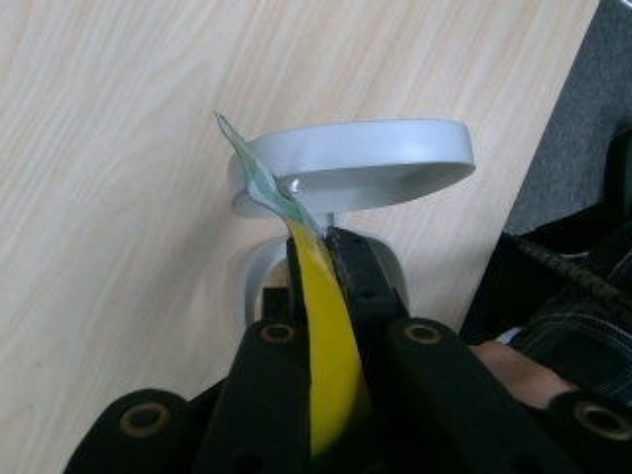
### Distance of the spot at <510, 164> relative to the spot at <232, 66> in centimeters?
21.0

### How far does the spot at <143, 103> lie from the point of view of this shot in centimeters?
26.7

### Guess how far the spot at <318, 97> is from the lens. (in centimeters)
29.2

### Estimate how far from the lens the spot at <232, 66> is. (in centimeters)
27.9

### Which would the camera see as farther away: the spot at <510, 164> or the spot at <571, 186>?
spot at <571, 186>

### Measure the spot at <571, 186> to the spot at <583, 119>, straight line. (in centimeters)
16.8

### depth of the spot at <561, 105>
(in centimeters)
106.8

### Tell me the distance between the spot at <561, 105> and the spot at <318, 97>. (in centimeters)
99.8

